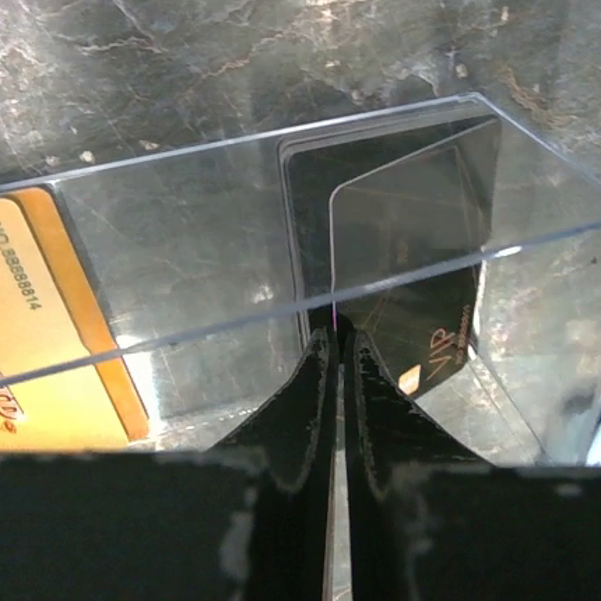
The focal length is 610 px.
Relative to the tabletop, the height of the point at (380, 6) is 0.0 centimetres.
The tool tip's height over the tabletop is 3.0 centimetres.
